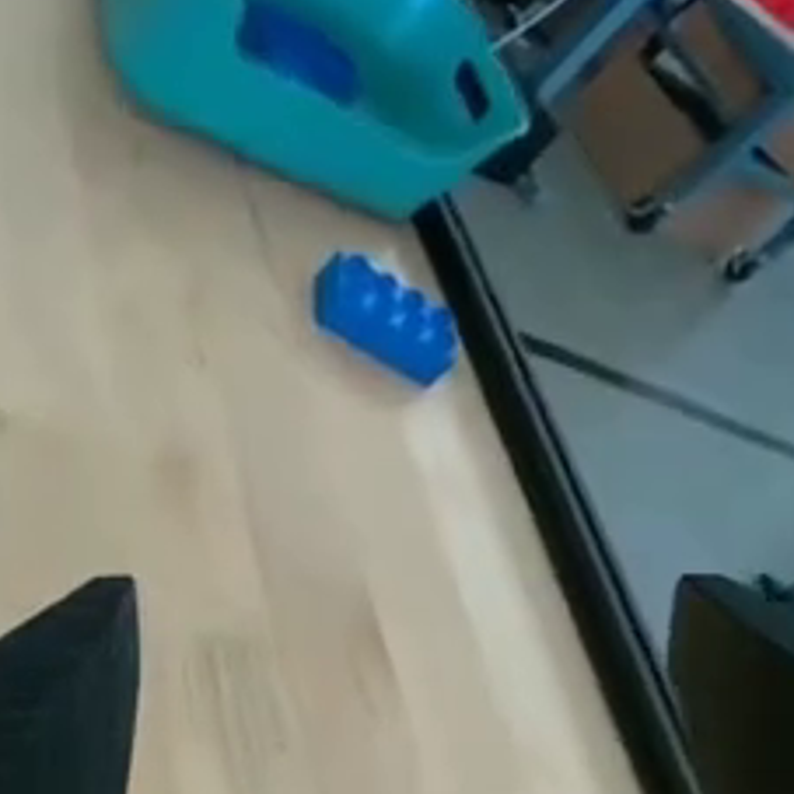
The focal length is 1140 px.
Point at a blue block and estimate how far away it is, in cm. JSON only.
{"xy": [386, 320], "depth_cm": 46.8}
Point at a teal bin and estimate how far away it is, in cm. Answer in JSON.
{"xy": [397, 159], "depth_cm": 52.1}
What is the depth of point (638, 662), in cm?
42.7
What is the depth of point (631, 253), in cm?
350.2
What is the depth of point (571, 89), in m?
3.408
